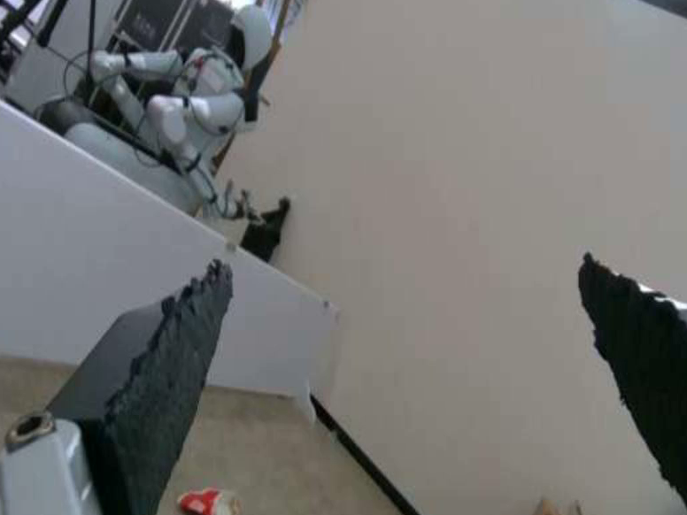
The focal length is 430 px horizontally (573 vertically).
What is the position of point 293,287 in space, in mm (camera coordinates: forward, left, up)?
(1780, 200, -91)

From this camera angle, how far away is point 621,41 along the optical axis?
1.887 meters

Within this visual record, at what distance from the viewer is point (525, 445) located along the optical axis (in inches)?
69.52

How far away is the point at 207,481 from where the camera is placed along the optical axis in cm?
118.8

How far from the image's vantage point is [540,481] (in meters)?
1.713

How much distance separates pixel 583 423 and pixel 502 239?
0.692 m

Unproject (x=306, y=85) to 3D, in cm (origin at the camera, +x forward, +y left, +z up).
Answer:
(266.9, 21.6, 78.0)

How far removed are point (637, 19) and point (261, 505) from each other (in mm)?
2145

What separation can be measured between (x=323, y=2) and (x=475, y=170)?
131.1 centimetres

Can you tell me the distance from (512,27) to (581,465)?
1576 mm

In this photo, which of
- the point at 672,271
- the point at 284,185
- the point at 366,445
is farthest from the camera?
the point at 284,185

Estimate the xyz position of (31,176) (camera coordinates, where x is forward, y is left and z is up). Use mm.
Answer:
(945, 644, 125)

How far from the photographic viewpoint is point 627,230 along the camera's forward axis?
1755 millimetres

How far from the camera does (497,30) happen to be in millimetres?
2172

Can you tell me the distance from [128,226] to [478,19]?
1.872m

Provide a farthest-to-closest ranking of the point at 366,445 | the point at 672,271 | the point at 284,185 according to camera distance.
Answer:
the point at 284,185
the point at 366,445
the point at 672,271

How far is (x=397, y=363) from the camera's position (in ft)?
6.832

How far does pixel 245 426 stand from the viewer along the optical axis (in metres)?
1.576

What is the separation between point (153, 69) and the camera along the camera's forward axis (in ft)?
6.103

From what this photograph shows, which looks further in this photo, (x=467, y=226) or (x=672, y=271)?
(x=467, y=226)

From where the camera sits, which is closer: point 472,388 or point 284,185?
point 472,388

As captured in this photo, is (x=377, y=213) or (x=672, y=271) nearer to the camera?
(x=672, y=271)

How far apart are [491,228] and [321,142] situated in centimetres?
105.9
